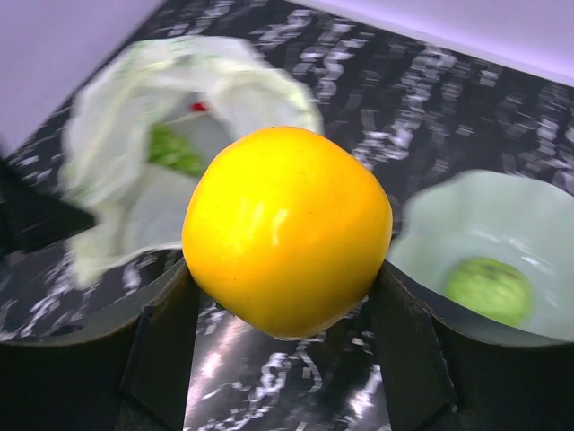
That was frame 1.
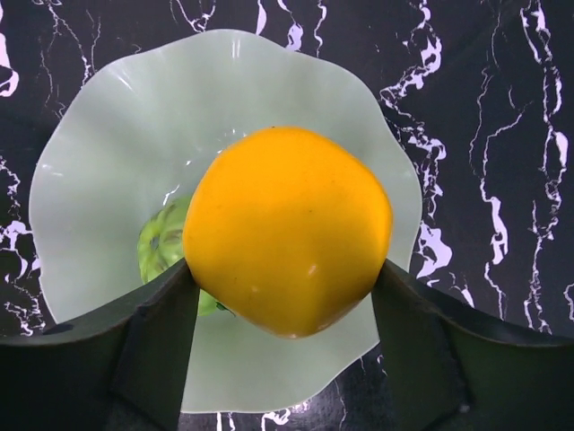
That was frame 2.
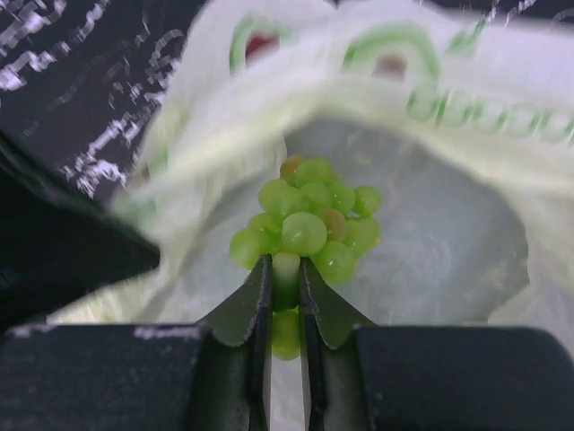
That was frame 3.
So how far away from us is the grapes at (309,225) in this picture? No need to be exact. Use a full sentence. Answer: In camera coordinates, the grapes at (309,225) have a depth of 15 centimeters.
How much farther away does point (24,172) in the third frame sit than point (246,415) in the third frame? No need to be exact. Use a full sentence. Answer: Along the optical axis, point (24,172) in the third frame lies beyond point (246,415) in the third frame by 3 centimeters.
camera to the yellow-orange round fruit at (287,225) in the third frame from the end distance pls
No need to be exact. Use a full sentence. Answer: The yellow-orange round fruit at (287,225) in the third frame from the end lies at roughly 10 centimeters from the camera.
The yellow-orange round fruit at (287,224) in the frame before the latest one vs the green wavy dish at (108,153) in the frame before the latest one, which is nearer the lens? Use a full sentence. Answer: Of the green wavy dish at (108,153) in the frame before the latest one and the yellow-orange round fruit at (287,224) in the frame before the latest one, the one nearer the lens is the yellow-orange round fruit.
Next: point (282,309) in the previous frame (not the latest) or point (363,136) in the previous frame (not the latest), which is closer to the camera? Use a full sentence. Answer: For point (282,309) in the previous frame (not the latest) versus point (363,136) in the previous frame (not the latest), closer to the camera is point (282,309) in the previous frame (not the latest).
